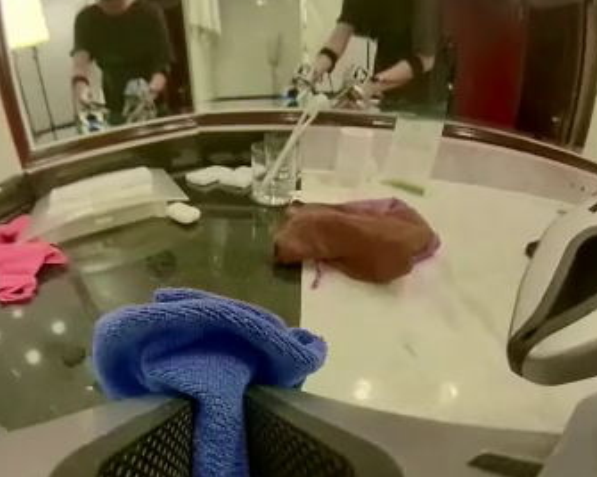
Is it the spot at pixel column 245, row 474 or the spot at pixel column 239, row 168 that's farther from the camera?
1. the spot at pixel column 239, row 168
2. the spot at pixel column 245, row 474
1
How far off is the spot at pixel column 221, row 22 from the spot at pixel column 278, row 280?
1. 186.9 cm
2. 273.4 cm
1
Pick the nearer of the spot at pixel column 221, row 22 and the spot at pixel column 47, row 328.
1. the spot at pixel column 47, row 328
2. the spot at pixel column 221, row 22
1
Identify the one closer to the camera: the spot at pixel column 257, row 324 or the spot at pixel column 278, row 280.
1. the spot at pixel column 257, row 324
2. the spot at pixel column 278, row 280
1
Depth of the spot at pixel column 32, row 93 from the viewer?
1. 16.2 cm
2. 59.3 cm
3. 31.0 cm
3
how far between the spot at pixel column 245, row 474 and the spot at pixel column 32, row 93
1. 115.6 cm
2. 34.6 cm
3. 63.2 cm
4. 211.4 cm
3
